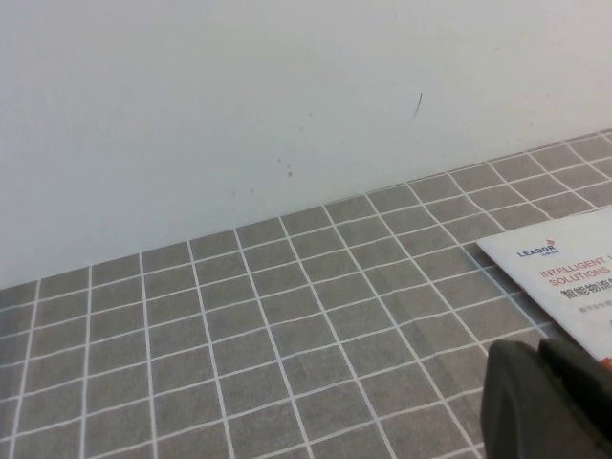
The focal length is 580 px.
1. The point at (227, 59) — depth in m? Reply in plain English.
Somewhere near 0.537 m.
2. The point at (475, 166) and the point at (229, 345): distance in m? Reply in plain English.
I'd say 0.385 m.
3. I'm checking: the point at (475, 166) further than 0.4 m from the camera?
Yes.
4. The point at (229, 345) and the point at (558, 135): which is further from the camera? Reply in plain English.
The point at (558, 135) sits farther back.
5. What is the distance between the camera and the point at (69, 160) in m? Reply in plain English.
About 0.544 m.
